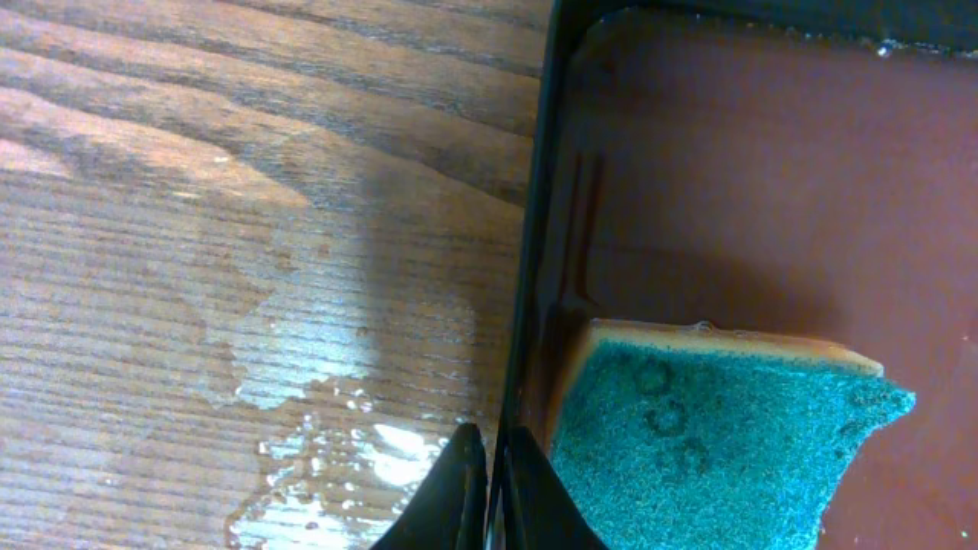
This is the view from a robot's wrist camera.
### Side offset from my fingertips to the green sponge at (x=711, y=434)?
From here, 1.7 in right.

